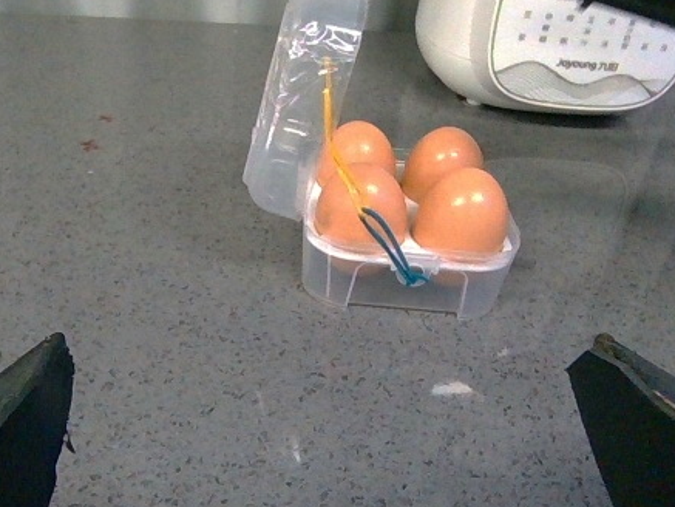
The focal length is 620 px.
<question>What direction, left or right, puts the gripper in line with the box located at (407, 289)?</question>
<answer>Right</answer>
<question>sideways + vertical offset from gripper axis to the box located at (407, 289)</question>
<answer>Right by 54 mm, then down by 93 mm</answer>
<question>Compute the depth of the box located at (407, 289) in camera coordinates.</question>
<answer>276 mm</answer>
